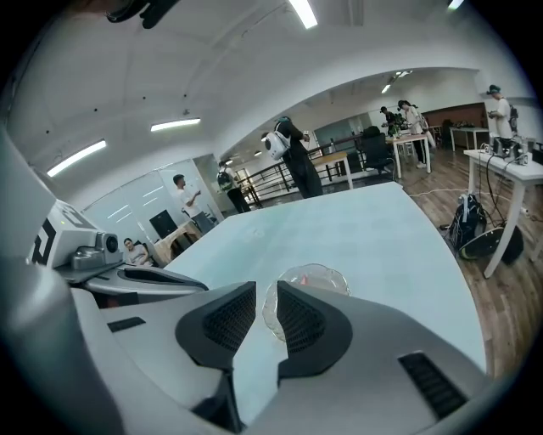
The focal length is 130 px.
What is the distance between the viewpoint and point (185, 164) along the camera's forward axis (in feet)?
10.06

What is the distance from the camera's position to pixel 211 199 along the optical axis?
3687 millimetres

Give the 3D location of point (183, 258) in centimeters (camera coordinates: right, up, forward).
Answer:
(-52.8, -24.4, 67.3)

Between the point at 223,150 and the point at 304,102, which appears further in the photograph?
the point at 223,150

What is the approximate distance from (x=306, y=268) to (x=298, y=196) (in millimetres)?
2881

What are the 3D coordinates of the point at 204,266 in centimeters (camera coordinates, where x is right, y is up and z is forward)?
(-28.2, -20.5, 49.6)

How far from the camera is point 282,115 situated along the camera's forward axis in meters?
2.67

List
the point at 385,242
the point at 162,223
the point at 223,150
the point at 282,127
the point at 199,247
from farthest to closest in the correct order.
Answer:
the point at 223,150 > the point at 162,223 > the point at 282,127 > the point at 199,247 > the point at 385,242

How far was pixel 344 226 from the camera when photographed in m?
0.36

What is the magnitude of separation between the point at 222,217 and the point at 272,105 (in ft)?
11.05

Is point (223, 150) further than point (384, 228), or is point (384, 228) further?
point (223, 150)

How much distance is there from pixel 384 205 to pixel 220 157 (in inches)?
180.37

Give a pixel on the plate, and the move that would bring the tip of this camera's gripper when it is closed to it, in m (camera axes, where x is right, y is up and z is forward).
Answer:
(326, 274), offset (0.114, -0.056, 0.120)

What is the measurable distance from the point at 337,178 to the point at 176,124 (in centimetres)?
388.9

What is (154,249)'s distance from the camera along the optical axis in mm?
2080

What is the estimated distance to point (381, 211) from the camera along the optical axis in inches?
12.94

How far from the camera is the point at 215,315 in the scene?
0.06 meters

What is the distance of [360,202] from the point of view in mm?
426
